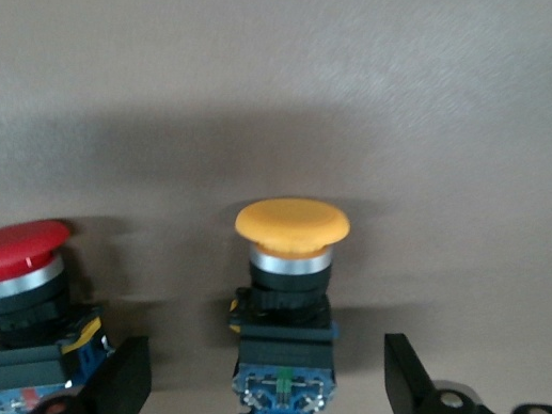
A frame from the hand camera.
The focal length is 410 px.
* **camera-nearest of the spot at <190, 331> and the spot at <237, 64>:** the spot at <237, 64>
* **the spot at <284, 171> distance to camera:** 159 millimeters
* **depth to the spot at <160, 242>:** 168 millimeters
